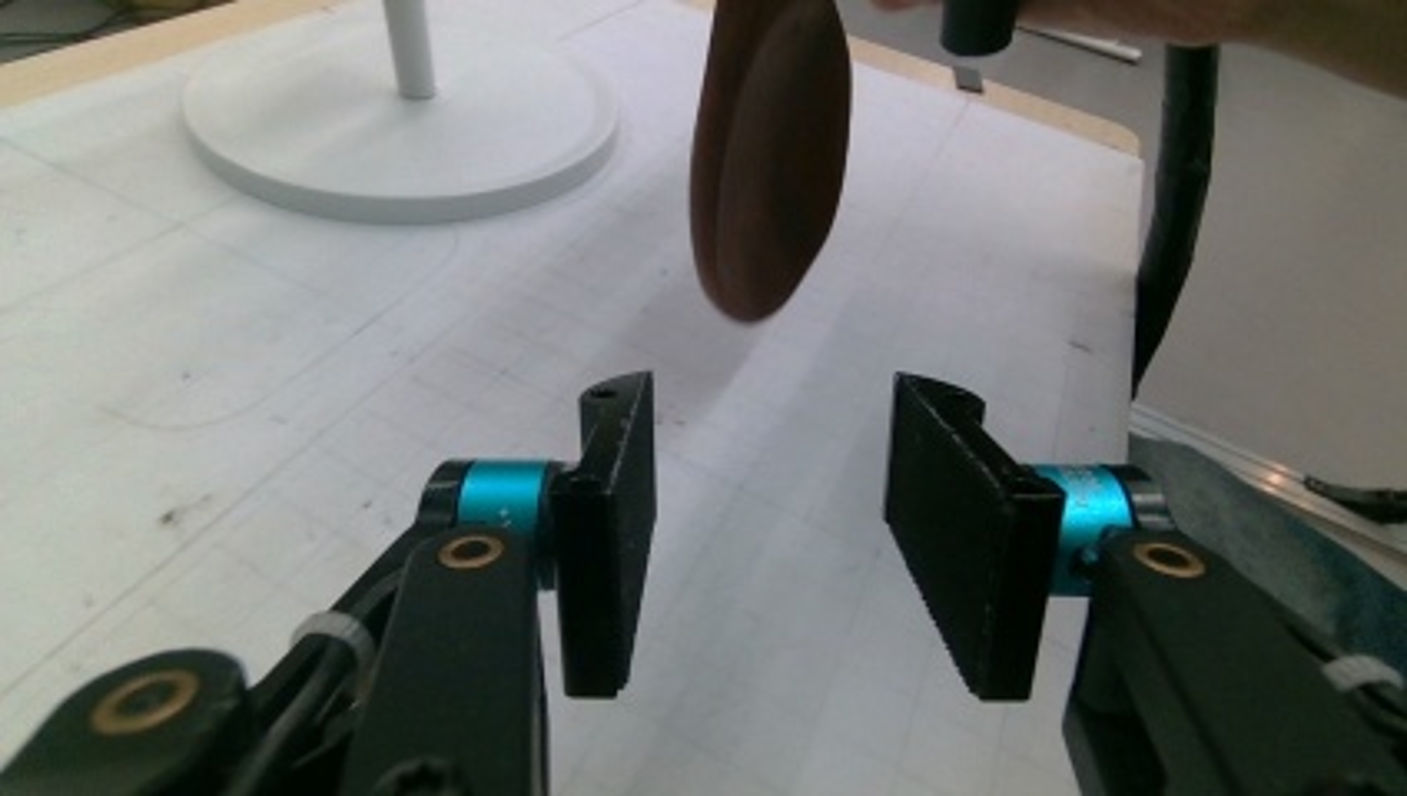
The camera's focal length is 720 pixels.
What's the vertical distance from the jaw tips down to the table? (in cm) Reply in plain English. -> The tips are 10.6 centimeters up.
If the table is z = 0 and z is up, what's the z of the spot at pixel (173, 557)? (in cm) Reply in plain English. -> Its height is 0.0 centimeters.
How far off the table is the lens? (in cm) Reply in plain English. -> The camera is at 19.1 centimeters.
